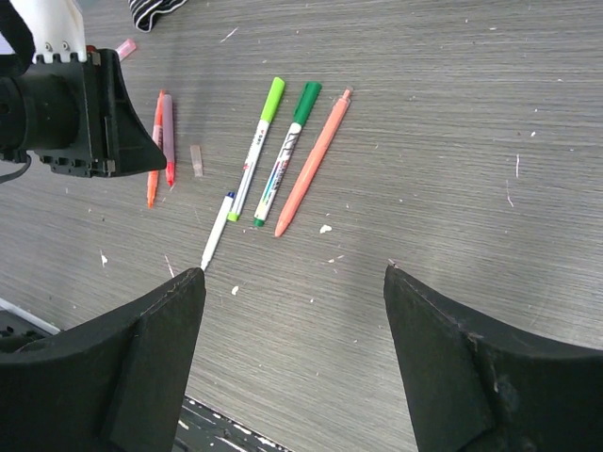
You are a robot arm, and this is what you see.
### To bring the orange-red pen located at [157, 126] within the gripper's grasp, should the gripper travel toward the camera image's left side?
Yes

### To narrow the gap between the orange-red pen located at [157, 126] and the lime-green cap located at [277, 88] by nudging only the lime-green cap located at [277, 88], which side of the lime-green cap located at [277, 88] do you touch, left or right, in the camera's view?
Right

